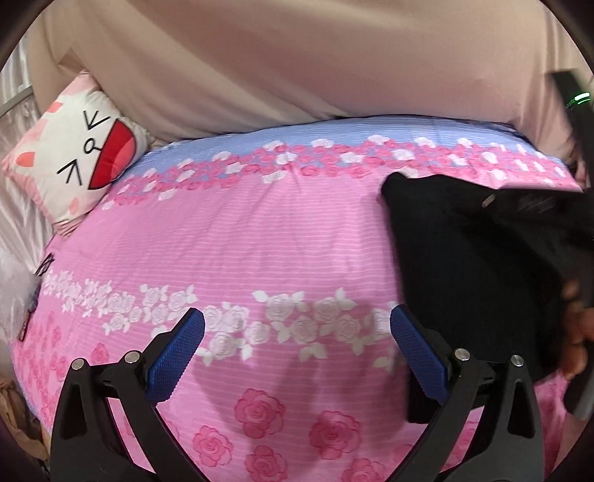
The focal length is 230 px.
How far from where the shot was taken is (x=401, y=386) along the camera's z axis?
5.23 inches

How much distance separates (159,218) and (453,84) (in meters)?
0.578

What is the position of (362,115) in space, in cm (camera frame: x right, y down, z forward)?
(14.6, -27.4, 43.0)

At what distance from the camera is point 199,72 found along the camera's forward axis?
0.342m

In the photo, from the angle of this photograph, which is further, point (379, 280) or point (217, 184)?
point (217, 184)

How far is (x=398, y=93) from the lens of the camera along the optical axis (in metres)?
0.339

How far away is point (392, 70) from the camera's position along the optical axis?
11.30 inches

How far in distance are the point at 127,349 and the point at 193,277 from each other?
11.9 cm

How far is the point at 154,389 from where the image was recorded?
5.7 cm

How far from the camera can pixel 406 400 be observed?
12.4 cm

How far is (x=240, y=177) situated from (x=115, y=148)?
409mm

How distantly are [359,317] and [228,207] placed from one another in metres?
0.223

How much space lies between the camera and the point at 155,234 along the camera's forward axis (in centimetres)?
29.5

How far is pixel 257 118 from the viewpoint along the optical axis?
0.452 metres

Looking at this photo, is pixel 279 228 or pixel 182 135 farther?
pixel 182 135

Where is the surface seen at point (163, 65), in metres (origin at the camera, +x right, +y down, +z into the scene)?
(-0.280, -0.373, 0.315)

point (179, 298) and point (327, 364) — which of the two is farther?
point (179, 298)

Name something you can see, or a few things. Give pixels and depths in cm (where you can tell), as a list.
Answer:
- white cat-face cushion [81, 155]
- black pants [471, 267]
- pink cover [222, 241]: 26.2 cm
- beige curtain [297, 55]: 29.3 cm
